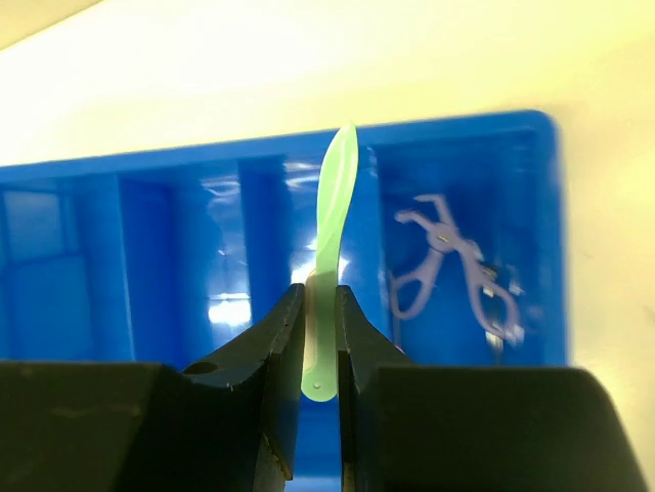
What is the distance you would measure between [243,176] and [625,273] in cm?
26.2

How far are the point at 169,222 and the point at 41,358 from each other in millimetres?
130

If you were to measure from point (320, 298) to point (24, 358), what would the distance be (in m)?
0.253

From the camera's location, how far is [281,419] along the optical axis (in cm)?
8.6

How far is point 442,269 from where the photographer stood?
0.916ft

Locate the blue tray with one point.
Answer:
(154, 164)

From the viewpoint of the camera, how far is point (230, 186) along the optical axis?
0.300m

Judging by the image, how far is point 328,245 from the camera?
139mm

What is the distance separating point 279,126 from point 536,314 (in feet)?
0.693

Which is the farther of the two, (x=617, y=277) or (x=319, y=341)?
(x=617, y=277)

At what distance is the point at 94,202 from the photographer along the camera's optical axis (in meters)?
0.312

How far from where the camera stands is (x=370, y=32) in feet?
0.935

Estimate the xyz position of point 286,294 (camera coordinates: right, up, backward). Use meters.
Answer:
(-0.017, -0.017, -0.132)

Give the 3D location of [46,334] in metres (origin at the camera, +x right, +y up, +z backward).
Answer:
(-0.210, -0.066, -0.287)

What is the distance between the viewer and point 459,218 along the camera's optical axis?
278mm

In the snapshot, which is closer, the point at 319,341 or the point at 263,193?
the point at 319,341

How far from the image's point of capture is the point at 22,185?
0.252 m

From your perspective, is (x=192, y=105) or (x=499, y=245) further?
(x=192, y=105)
